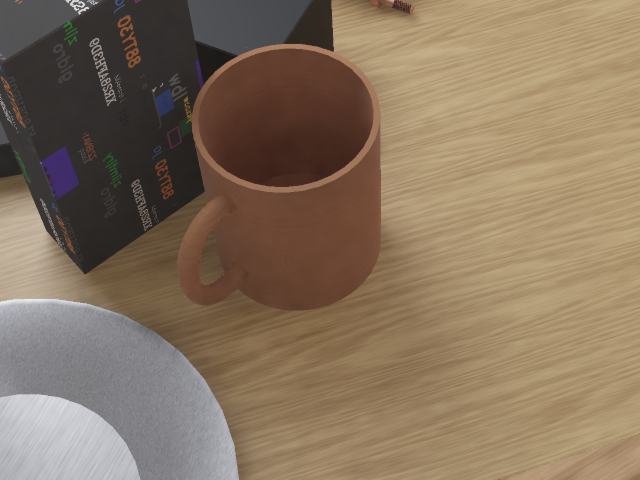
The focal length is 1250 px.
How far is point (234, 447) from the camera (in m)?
0.580
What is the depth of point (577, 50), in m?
0.725
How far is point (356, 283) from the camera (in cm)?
64.0
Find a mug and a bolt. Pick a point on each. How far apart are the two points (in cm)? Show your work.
Mug: at (286, 143), depth ≈ 65.8 cm
Bolt: at (395, 5), depth ≈ 74.1 cm
Difference across the image ≈ 10.8 cm
Depth difference = 74.1 - 65.8 = 8.3 cm
Distance = √(difference across the image² + depth difference²) = √(10.8² + 8.3²) = 13.6 cm
